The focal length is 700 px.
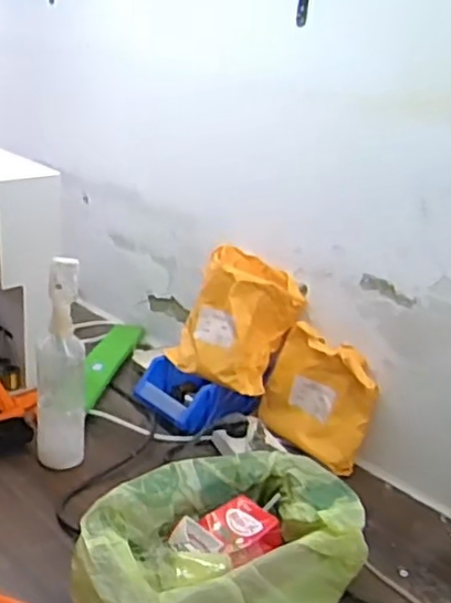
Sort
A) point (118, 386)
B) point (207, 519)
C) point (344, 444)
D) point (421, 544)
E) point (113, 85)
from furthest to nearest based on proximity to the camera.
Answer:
point (113, 85)
point (118, 386)
point (344, 444)
point (421, 544)
point (207, 519)

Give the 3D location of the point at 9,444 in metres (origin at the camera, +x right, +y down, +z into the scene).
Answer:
(-0.296, 0.195, 0.923)

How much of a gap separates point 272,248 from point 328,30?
0.938 feet

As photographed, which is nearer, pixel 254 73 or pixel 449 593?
pixel 449 593

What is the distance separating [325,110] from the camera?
93.7 cm

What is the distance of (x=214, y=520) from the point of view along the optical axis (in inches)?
29.52

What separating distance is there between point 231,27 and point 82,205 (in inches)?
18.27

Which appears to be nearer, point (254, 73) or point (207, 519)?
point (207, 519)

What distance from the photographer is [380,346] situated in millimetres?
937

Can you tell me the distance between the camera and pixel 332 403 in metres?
0.95

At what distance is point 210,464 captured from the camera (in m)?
0.75

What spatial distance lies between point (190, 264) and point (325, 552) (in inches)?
24.08

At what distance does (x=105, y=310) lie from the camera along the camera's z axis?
136.5 centimetres

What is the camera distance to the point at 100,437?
96.0cm

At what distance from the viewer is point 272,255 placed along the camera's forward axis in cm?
103.7

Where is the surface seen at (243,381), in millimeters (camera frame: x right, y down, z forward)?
(25, 113, 983)

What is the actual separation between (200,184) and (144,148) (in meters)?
0.14

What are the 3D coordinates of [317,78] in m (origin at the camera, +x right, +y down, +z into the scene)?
(0.115, -0.280, 0.939)

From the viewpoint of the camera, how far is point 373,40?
2.943ft

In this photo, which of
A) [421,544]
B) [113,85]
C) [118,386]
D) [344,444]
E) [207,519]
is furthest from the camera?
[113,85]

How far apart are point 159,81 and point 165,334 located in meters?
0.42

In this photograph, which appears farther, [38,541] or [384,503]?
[384,503]

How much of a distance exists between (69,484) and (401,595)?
1.369 ft
